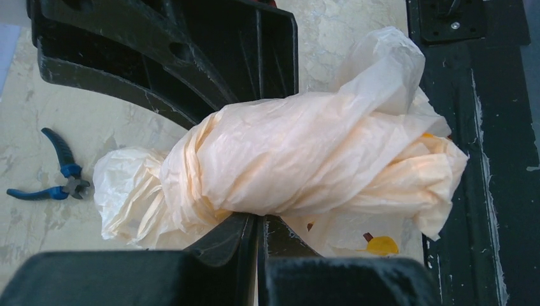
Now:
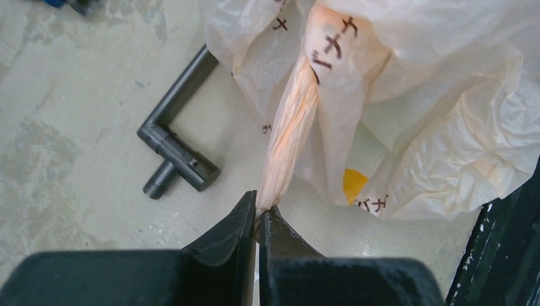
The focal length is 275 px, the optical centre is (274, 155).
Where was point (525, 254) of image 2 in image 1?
[475, 277]
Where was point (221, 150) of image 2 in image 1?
hidden
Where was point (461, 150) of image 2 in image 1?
[327, 236]
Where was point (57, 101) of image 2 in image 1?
hidden
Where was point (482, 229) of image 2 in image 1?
[431, 266]
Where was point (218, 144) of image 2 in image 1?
hidden
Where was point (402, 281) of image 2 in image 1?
on the gripper
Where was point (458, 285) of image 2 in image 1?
out of view
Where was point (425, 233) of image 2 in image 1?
hidden
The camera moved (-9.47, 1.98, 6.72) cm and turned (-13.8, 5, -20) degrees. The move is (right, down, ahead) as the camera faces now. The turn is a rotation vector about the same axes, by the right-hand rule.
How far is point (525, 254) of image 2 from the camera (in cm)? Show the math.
Same point in image 1: (475, 277)
Lens distortion: small
Without the rotation = (475, 277) rotated by (13.8, -5, 20) degrees = (390, 249)
Disparity in x = 390 - 525 = -135 px
Pixels from centre = 390 - 274 = 116 px
Depth = (focal length * move right - pixels from centre * move ahead) / disparity = (275 * (-9.47) - 116 * 6.72) / (-135) = (-2604.25 - 779.52) / (-135) = -3383.77 / (-135) = 25.1 cm
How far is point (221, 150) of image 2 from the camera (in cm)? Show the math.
Same point in image 1: hidden, so can't triangulate
Estimated depth: about 28.3 cm
